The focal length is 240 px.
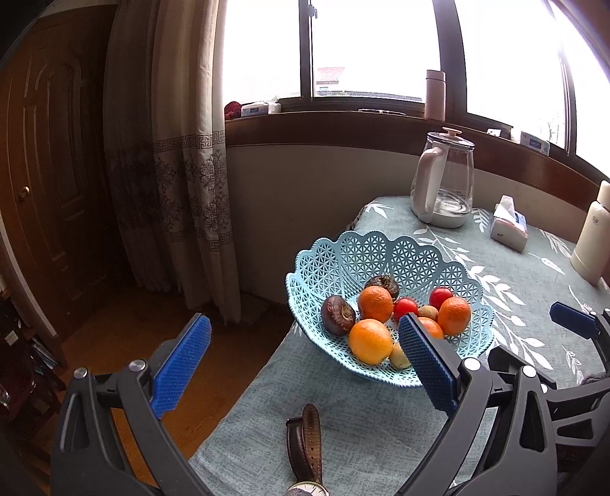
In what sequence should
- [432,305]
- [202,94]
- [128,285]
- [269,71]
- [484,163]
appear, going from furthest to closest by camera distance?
[128,285], [269,71], [202,94], [484,163], [432,305]

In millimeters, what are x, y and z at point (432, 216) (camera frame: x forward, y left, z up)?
(433, -270, 71)

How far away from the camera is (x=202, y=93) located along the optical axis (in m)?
0.615

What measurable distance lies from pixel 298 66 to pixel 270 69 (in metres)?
0.131

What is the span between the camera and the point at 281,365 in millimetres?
202

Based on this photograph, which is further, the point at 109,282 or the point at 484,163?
the point at 109,282

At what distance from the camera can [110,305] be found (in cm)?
116.3

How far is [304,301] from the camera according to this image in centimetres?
22.4

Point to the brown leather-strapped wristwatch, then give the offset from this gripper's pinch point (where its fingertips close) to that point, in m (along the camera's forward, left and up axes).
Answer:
[307,446], offset (-0.006, -0.004, -0.106)

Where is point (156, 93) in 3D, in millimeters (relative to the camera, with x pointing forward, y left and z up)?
(628, 569, 610)

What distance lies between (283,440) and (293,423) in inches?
0.73

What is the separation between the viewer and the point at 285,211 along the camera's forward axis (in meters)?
0.867

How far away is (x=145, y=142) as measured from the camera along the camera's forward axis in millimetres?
855

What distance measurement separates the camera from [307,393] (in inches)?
6.82

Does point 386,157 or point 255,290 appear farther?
point 255,290

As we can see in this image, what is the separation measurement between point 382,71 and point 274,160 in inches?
20.69

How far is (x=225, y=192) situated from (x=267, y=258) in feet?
1.115

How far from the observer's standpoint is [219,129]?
72.7 cm
